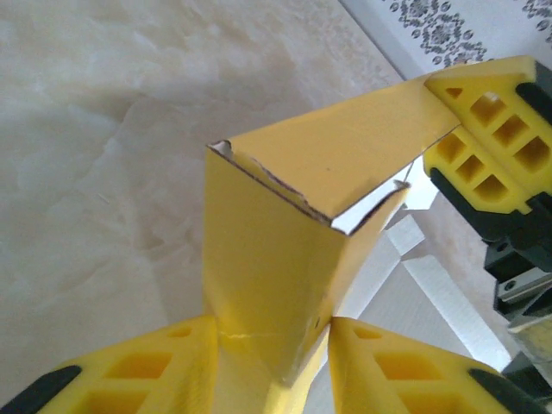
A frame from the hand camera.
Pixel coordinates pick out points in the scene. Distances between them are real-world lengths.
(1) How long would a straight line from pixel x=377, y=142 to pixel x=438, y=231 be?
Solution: 32.5 cm
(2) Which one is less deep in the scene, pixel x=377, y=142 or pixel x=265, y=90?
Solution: pixel x=377, y=142
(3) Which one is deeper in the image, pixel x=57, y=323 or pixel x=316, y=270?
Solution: pixel x=57, y=323
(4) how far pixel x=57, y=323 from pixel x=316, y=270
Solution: 11.7 cm
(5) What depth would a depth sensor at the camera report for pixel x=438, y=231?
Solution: 37.0 cm
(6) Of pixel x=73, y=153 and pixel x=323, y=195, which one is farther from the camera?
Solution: pixel x=73, y=153
